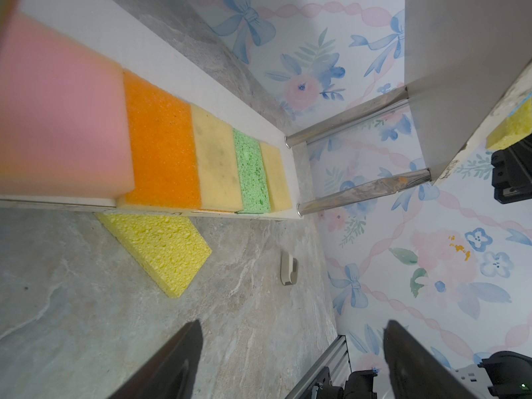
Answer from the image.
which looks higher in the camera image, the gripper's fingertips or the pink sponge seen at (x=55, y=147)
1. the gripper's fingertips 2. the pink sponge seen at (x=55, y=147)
2
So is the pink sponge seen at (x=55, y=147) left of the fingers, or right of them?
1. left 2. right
1
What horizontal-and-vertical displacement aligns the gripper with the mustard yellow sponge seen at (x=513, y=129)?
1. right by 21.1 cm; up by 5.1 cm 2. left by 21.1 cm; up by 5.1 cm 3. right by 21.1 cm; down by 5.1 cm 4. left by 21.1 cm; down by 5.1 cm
1
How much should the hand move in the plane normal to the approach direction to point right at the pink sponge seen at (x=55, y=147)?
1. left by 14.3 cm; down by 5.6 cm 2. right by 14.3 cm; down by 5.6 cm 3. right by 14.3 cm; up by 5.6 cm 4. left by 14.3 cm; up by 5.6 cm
4
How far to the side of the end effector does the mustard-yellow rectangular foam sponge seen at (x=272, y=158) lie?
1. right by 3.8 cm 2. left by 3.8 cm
2
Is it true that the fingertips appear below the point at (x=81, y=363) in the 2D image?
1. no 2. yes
1
